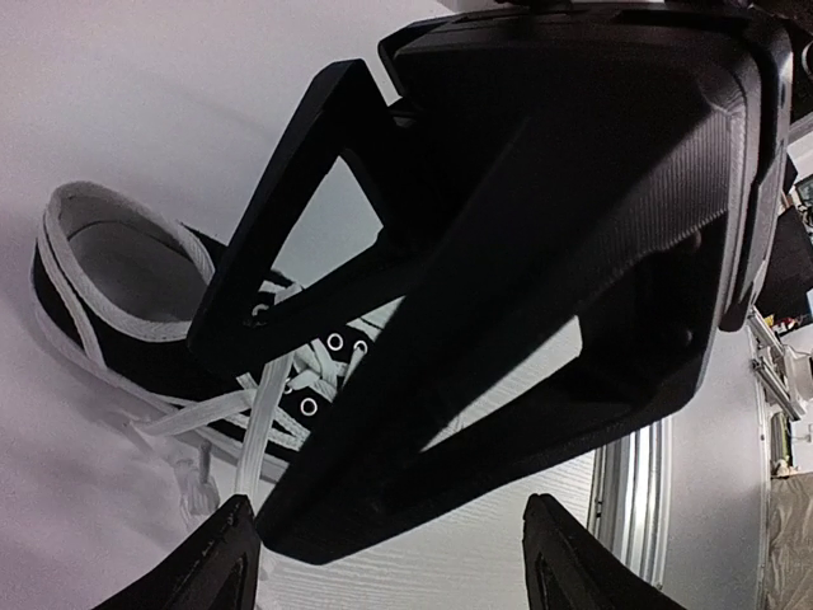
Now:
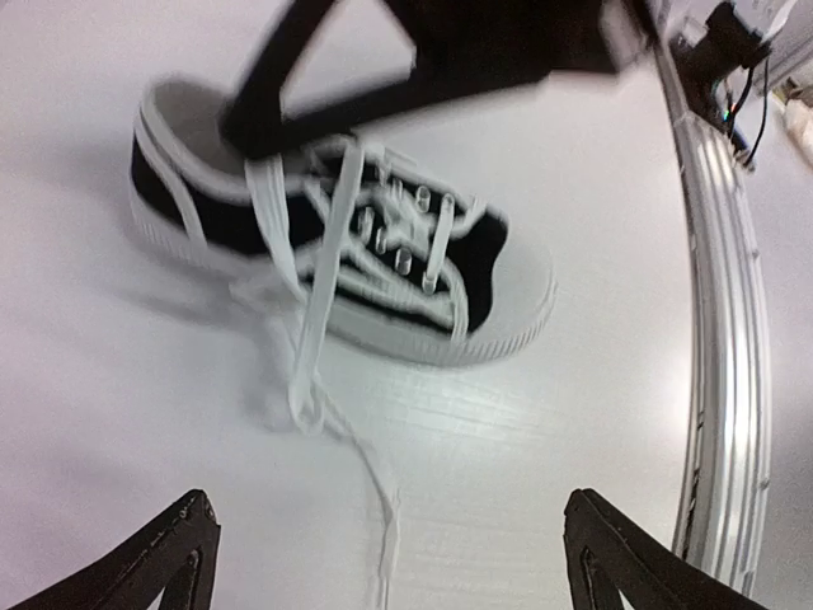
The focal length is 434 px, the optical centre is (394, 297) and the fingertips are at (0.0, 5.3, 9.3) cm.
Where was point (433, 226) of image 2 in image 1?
[345, 367]
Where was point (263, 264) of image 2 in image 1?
[166, 400]
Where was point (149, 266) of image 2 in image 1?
[43, 354]
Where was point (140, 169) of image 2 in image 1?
[41, 281]
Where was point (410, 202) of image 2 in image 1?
[324, 345]
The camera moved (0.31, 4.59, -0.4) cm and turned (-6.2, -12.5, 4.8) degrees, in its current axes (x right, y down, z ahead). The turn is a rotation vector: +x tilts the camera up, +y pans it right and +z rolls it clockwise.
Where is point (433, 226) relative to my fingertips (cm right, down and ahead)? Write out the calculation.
In image 1: (345, 367)
Lens distortion: small
Corrected for the turn = (345, 367) rotated by (6.2, 12.5, -4.8) degrees = (444, 319)
Disparity in y = 319 - 226 = 93 px
Pixels from centre = 319 - 297 = 22 px
Depth = (focal length * move down - pixels from centre * move ahead) / disparity = (434 * 4.59 - 22 * (-0.4)) / 93 = (1992.06 - (-8.8)) / 93 = 2000.86 / 93 = 21.5 cm
Right of the camera = (x - centre x) * depth / focal length = (433 - 394) * 21.5 / 434 = 1.9 cm
Down from the camera = (y - centre y) * depth / focal length = (226 - 297) * 21.5 / 434 = -3.5 cm
Offset = (right, down, depth) - fingertips = (1.9, -3.5, 21.5) - (0.0, 5.3, 9.3) = (1.9, -8.8, 12.2) cm
Between the fingers? no
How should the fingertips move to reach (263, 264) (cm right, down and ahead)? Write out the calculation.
In image 1: (166, 400)
Lens distortion: too large to triangulate
Depth ≈ 19.0 cm
Right of the camera ≈ -5.9 cm
Down from the camera ≈ -1.5 cm
Offset = (right, down, depth) - fingertips = (-5.9, -1.5, 19.0) - (0.0, 5.3, 9.3) = (-5.9, -6.8, 9.7) cm
Between the fingers? no
